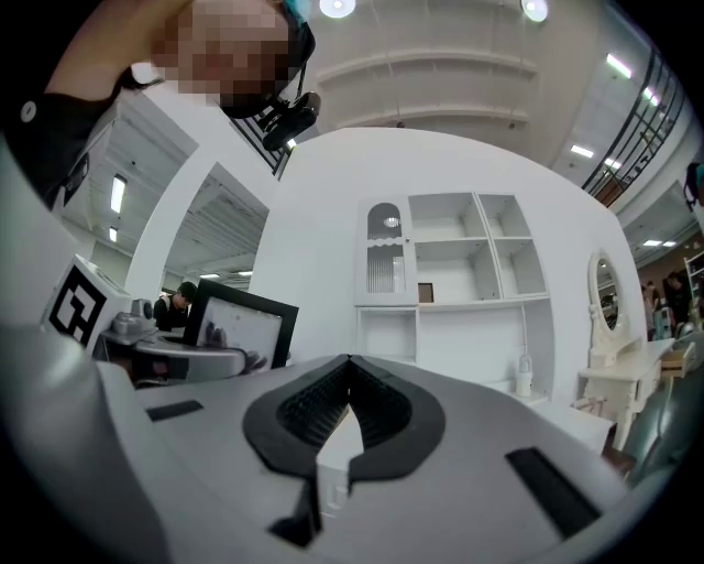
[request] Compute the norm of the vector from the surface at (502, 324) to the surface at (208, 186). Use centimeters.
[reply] 289.9 centimeters
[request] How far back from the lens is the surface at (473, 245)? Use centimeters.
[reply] 75.4 centimeters
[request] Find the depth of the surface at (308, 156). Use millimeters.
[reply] 1830 millimeters
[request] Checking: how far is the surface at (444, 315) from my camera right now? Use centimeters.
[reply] 88.3 centimeters
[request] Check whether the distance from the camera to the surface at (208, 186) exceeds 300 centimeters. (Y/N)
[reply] N
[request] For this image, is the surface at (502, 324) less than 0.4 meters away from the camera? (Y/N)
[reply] N
